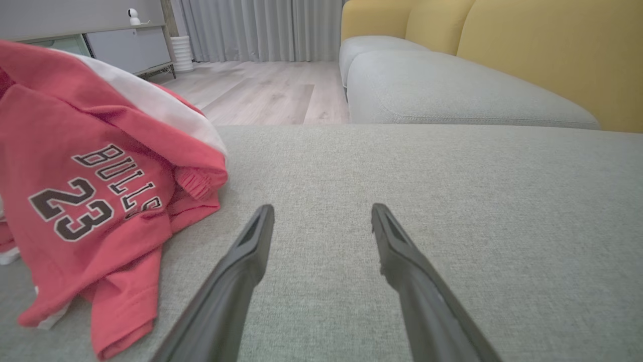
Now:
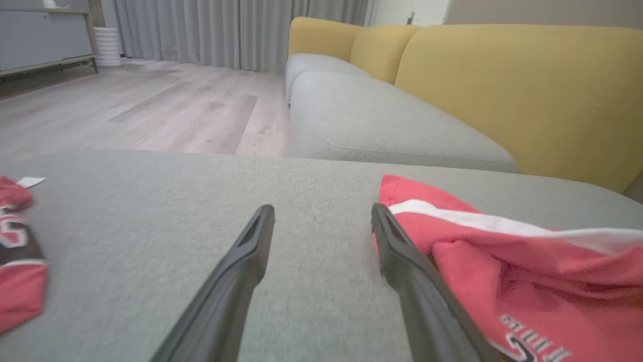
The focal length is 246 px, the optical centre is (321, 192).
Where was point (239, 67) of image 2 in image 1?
[294, 60]
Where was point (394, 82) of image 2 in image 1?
[455, 53]
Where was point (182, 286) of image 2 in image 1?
[306, 196]
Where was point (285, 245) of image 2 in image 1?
[374, 175]
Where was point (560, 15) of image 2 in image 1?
out of view
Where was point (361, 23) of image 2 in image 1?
out of view
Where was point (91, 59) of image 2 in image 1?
[170, 66]
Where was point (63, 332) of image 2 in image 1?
[237, 218]
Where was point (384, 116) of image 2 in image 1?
[448, 85]
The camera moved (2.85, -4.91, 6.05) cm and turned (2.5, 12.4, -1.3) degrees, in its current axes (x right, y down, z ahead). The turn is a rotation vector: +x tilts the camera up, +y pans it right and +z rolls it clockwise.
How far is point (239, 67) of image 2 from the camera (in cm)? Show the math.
Same point in image 1: (294, 60)
Lens distortion: small
With the camera's turn undone = (294, 60) rotated by (-2.5, -12.4, 1.3) degrees = (242, 67)
Shift in x = 242 - 239 = 3 px, too small to triangulate
Depth ≈ 326.0 cm
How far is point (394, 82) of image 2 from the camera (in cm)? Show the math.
Same point in image 1: (455, 53)
Lens distortion: small
With the camera's turn undone = (455, 53) rotated by (-2.5, -12.4, 1.3) degrees = (393, 80)
Shift in y = 80 - 82 = -2 px, too small to triangulate
Depth ≈ 154.9 cm
